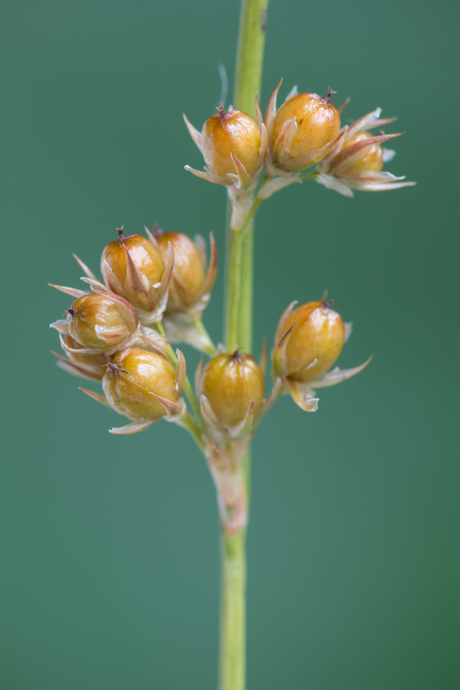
**Question:** In the real world, how long is the cluster of seed capsules at pixel (183, 281)?
**Answer:** 0.015 m

**Question:** Can you tell how far the upper seed capsule cluster at pixel (293, 148) is from the camera?
**Answer:** 0.036 m

**Question:** How broad is the cluster of seed capsules at pixel (183, 281)?
**Answer:** 0.010 m

**Question:** distance from camera to the cluster of seed capsules at pixel (183, 281)?
**Answer:** 0.040 m

